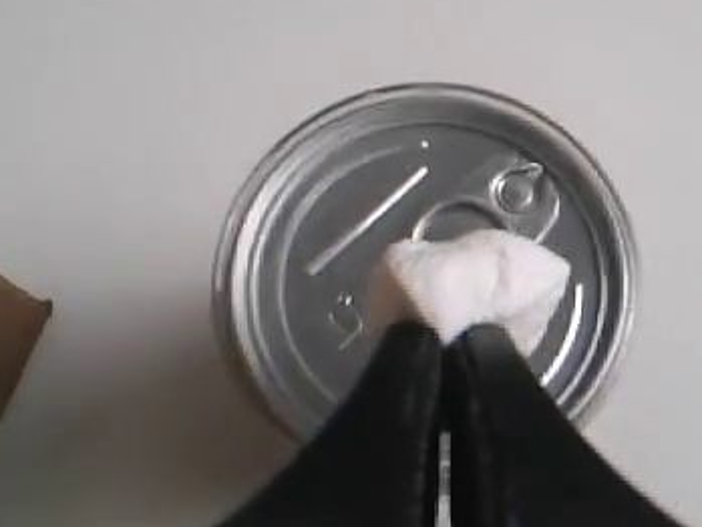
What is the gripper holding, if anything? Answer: A crumpled white wad, like tissue
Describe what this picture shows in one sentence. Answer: Two dark gripper fingers hold a crumpled white piece of material over the top of a silvery can with a ring pull, on a pale surface.
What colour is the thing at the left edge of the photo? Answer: It is brown.
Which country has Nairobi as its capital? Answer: Kenya
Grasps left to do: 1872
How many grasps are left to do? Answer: 1872 grasps
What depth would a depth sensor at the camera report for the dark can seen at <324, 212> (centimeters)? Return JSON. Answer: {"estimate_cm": 17.1}
